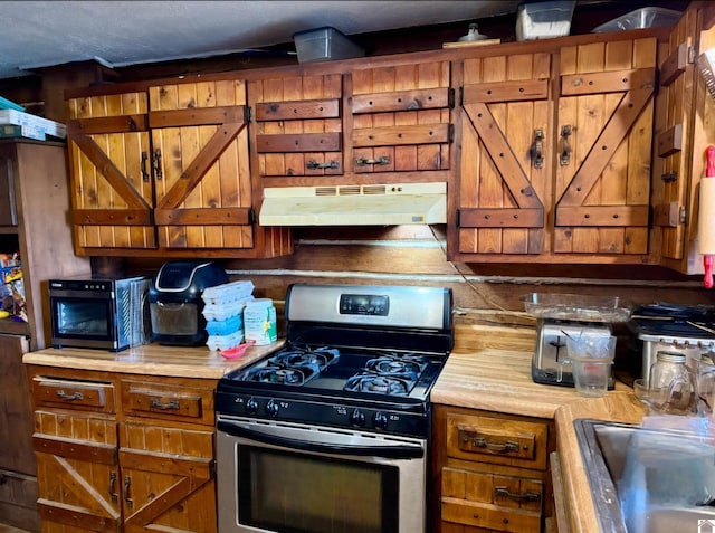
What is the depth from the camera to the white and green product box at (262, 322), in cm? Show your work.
Opposite edges: (260, 298), (260, 346)
True span across the view ≈ 22.4 cm
Span in pixels = 346 − 298 = 48 px
Focal length ≈ 490 px
Distance = focal length × true span ÷ span in pixels = 490 × 22.4 ÷ 48 = 228.7 cm
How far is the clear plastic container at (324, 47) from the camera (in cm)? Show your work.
Opposite edges: (296, 54), (363, 48)
True span across the view ≈ 28.4 cm
Span in pixels = √((363 − 296)² + (54 − 48)²) = 67 px
Distance = focal length × true span ÷ span in pixels = 490 × 28.4 ÷ 67 = 207.7 cm
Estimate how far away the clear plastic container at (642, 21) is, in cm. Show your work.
Opposite edges: (599, 25), (681, 17)
True span across the view ≈ 29.0 cm
Span in pixels = √((681 − 599)² + (25 − 17)²) = 82 px
Distance = focal length × true span ÷ span in pixels = 490 × 29.0 ÷ 82 = 173.3 cm
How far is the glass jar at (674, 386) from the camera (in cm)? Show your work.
Opposite edges: (671, 351), (671, 413)
True span across the view ≈ 19.4 cm
Span in pixels = 413 − 351 = 62 px
Distance = focal length × true span ÷ span in pixels = 490 × 19.4 ÷ 62 = 153.3 cm
